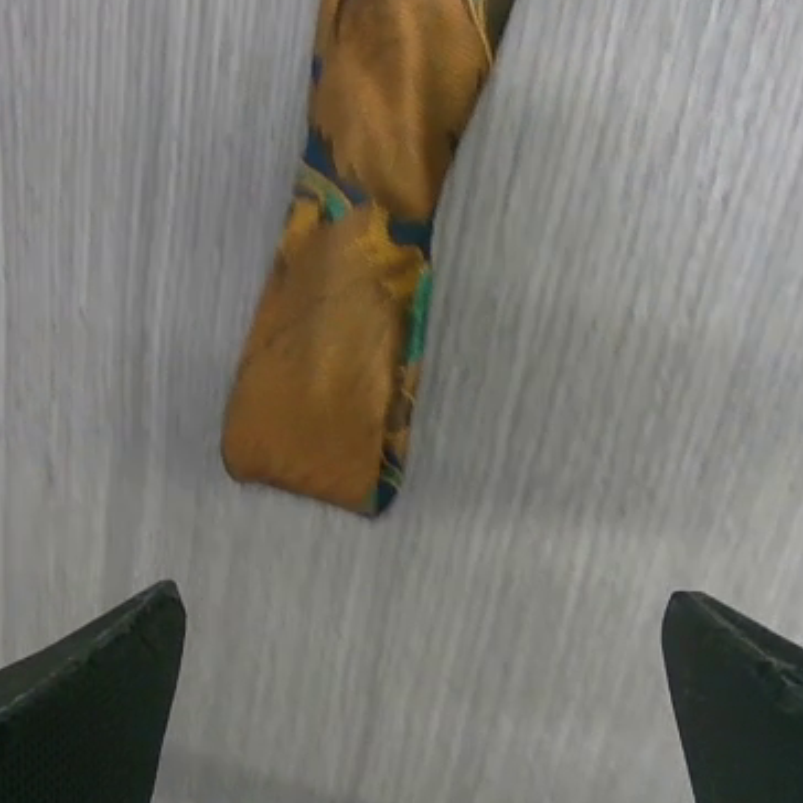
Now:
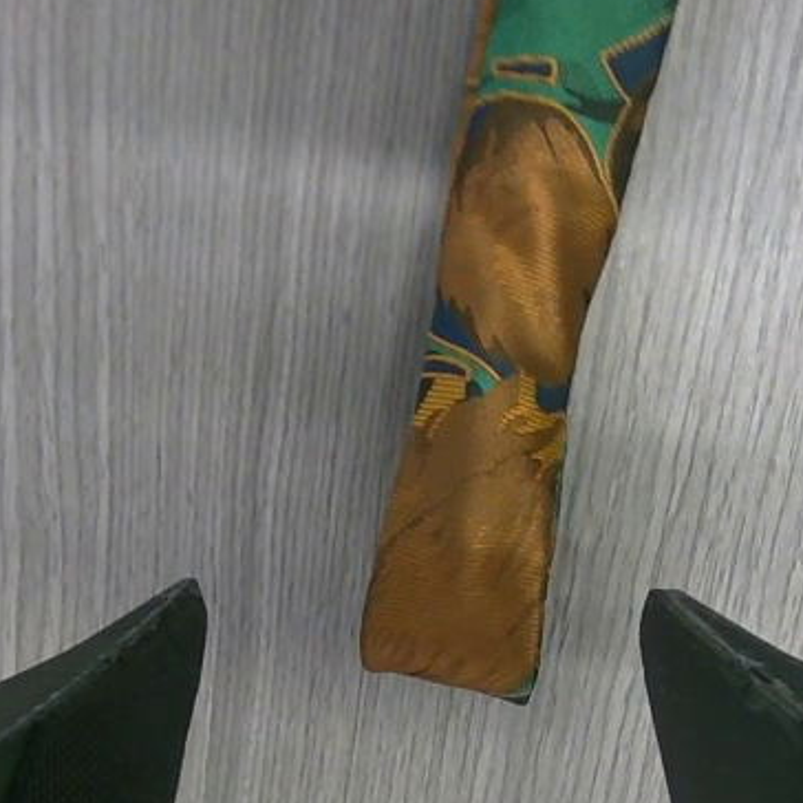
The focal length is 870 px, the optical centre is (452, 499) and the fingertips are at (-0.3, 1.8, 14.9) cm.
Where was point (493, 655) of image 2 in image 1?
[339, 470]
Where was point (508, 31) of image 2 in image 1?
out of view
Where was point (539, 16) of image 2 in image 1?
out of view
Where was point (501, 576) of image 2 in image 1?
[350, 396]
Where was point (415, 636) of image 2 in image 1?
[269, 446]
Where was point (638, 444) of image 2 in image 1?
[504, 287]
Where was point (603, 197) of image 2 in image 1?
[473, 36]
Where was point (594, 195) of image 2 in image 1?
[464, 33]
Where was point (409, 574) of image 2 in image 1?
[262, 389]
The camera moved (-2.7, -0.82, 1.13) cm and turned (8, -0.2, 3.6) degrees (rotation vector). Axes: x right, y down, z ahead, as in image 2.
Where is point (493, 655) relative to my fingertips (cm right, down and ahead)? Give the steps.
Match in image 1: (339, 470)
Lens distortion: small
With the camera's turn undone = (339, 470) rotated by (-8, 0.2, -3.6) degrees = (344, 599)
Parallax in x = 344 - 493 = -149 px
Pixels from centre = 344 - 452 = -108 px
Depth = (focal length × move right - pixels from centre × move ahead) / parallax = (870 × (-2.7) - (-108) × 1.13) / (-149) = (-2349 - (-122.04)) / (-149) = -2226.96 / (-149) = 14.9 cm
Right of the camera = (x - centre x) × depth / focal length = (493 - 452) × 14.9 / 870 = 0.7 cm
Down from the camera = (y - centre y) × depth / focal length = (655 - 499) × 14.9 / 870 = 2.7 cm
From the fingertips = (right, down, depth) - fingertips = (0.7, 2.7, 14.9) - (-0.3, 1.8, 14.9) = (1.0, 0.9, 0.0) cm
Between the fingers? yes
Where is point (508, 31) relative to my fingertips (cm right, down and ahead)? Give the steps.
Match in image 1: out of view, so can't triangulate
Depth ≈ 13.8 cm
Right of the camera = (x - centre x) × depth / focal length = (508 - 452) × 13.8 / 870 = 0.9 cm
Down from the camera = (y - centre y) × depth / focal length = (31 - 499) × 13.8 / 870 = -7.4 cm
From the fingertips = (right, down, depth) - fingertips = (0.9, -7.4, 13.8) - (-0.3, 1.8, 14.9) = (1.2, -9.2, -1.1) cm
Between the fingers? no
